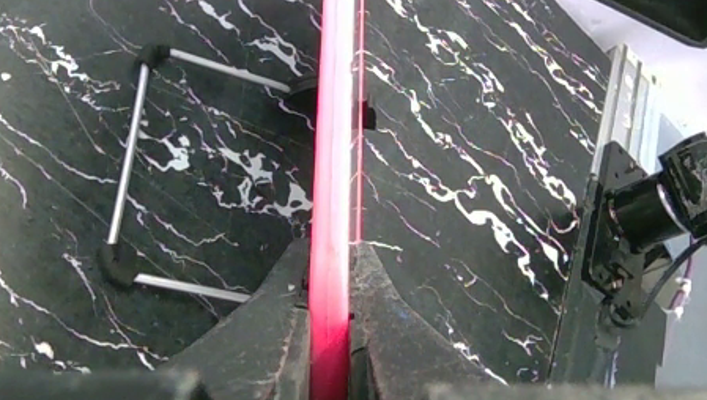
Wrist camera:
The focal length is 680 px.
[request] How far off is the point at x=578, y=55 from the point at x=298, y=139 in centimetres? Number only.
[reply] 44.9
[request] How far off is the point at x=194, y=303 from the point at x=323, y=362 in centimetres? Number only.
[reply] 28.6
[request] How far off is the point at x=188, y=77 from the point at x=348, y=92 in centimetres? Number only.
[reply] 33.0
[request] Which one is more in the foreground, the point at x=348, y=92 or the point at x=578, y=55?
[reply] point at x=348, y=92
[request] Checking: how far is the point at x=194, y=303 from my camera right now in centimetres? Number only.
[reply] 37.3
